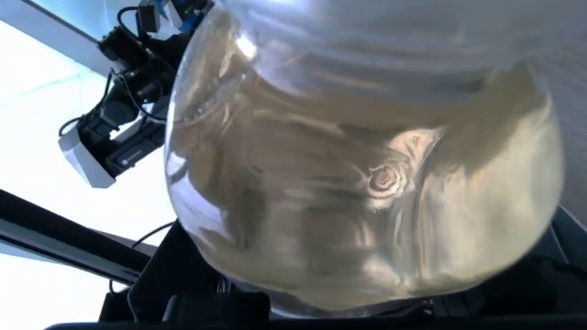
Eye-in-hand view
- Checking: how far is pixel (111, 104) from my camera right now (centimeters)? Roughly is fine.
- Around 49 cm.
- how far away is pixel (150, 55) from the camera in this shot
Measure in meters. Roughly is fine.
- Looks like 0.46 m.
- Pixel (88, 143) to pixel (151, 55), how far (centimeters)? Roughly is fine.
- Close to 20 cm.
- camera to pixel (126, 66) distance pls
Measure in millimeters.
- Around 465 mm.
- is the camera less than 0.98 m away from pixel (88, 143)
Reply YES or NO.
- YES
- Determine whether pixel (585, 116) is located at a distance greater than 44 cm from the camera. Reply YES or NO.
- NO
